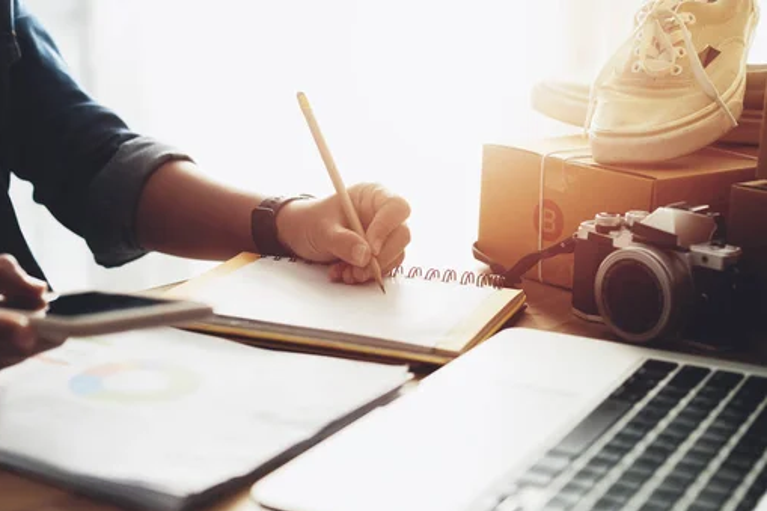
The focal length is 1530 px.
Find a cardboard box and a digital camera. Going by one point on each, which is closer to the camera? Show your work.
Cardboard box: at (583, 193), depth ~ 122.1 cm
Digital camera: at (659, 276), depth ~ 104.3 cm
Compare the depths: 104.3 < 122.1
Closer: digital camera
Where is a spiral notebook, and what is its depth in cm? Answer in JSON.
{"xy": [351, 311], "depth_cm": 109.2}
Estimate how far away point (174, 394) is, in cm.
94.3
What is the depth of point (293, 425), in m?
0.899
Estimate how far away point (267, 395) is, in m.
0.941
